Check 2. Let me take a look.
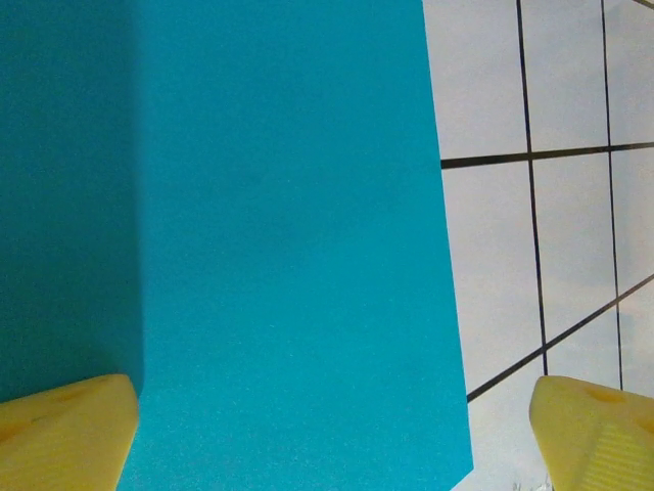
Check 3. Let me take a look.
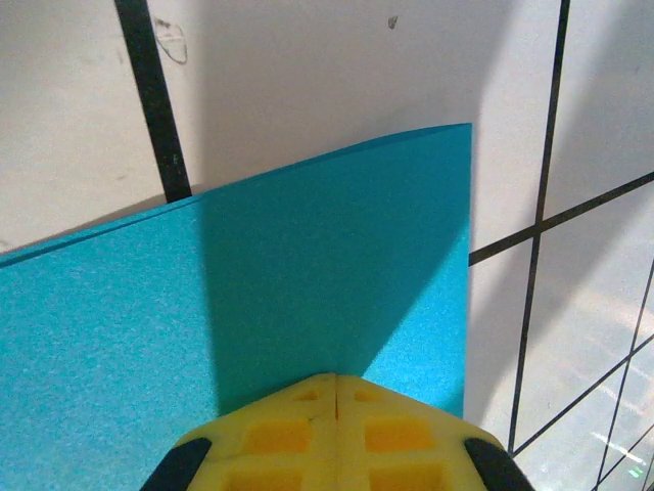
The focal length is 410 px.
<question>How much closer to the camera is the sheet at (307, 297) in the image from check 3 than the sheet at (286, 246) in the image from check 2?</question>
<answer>0.040 m</answer>
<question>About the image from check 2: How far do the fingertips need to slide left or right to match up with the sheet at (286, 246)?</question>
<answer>0.013 m left</answer>
